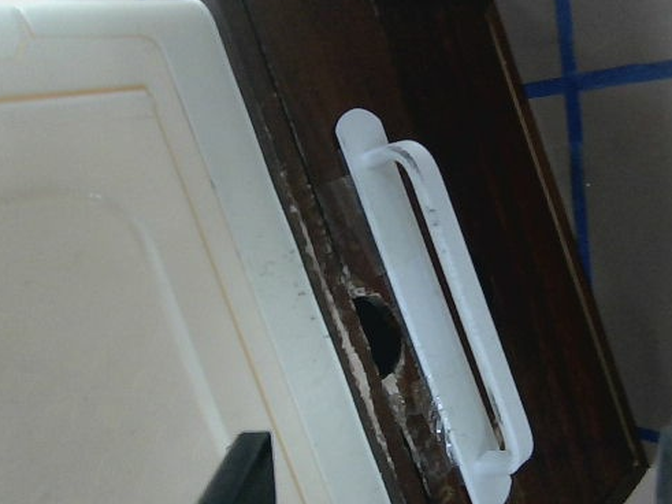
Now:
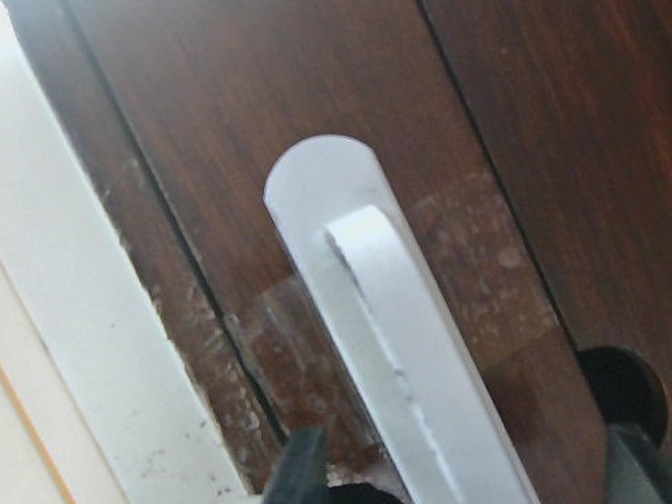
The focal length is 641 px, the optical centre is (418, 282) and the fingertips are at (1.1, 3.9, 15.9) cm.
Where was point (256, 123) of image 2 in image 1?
[329, 94]
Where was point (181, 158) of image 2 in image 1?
[296, 99]
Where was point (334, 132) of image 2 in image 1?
[364, 108]
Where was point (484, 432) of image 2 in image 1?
[462, 245]
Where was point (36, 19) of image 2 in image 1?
[230, 4]
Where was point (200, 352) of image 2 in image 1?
[304, 204]
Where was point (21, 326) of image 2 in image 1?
[200, 169]
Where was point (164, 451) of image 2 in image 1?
[273, 262]
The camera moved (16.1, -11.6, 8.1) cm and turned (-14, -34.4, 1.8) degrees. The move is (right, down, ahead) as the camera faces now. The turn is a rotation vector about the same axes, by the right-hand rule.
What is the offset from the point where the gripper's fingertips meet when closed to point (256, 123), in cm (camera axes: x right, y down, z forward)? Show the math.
Match in image 1: (329, 94)
Lens distortion: small
With the camera's turn undone = (329, 94) rotated by (14, 34.4, -1.8) degrees = (743, -134)
Shift in x = 743 - 256 = 487 px
Pixels from centre = 743 - 418 = 325 px
Depth = (focal length * move right - pixels from centre * move ahead) / shift = (641 * 16.1 - 325 * 8.1) / 487 = (10320.1 - 2632.5) / 487 = 7687.6 / 487 = 15.8 cm
Right of the camera = (x - centre x) * depth / focal length = (256 - 418) * 15.8 / 641 = -4.0 cm
Down from the camera = (y - centre y) * depth / focal length = (123 - 282) * 15.8 / 641 = -3.9 cm
Offset = (right, down, depth) - fingertips = (-4.0, -3.9, 15.8) - (1.1, 3.9, 15.9) = (-5.1, -7.8, -0.1) cm
Would the fingertips close on that exact spot? no
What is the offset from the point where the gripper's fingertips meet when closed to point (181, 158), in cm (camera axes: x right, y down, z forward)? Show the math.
Match in image 1: (296, 99)
Lens distortion: small
With the camera's turn undone = (296, 99) rotated by (14, 34.4, -1.8) degrees = (699, -115)
Shift in x = 699 - 181 = 518 px
Pixels from centre = 699 - 418 = 281 px
Depth = (focal length * move right - pixels from centre * move ahead) / shift = (641 * 16.1 - 281 * 8.1) / 518 = (10320.1 - 2276.1) / 518 = 8044 / 518 = 15.5 cm
Right of the camera = (x - centre x) * depth / focal length = (181 - 418) * 15.5 / 641 = -5.7 cm
Down from the camera = (y - centre y) * depth / focal length = (158 - 282) * 15.5 / 641 = -3.0 cm
Offset = (right, down, depth) - fingertips = (-5.7, -3.0, 15.5) - (1.1, 3.9, 15.9) = (-6.8, -6.9, -0.4) cm
Would the fingertips close on that exact spot? no
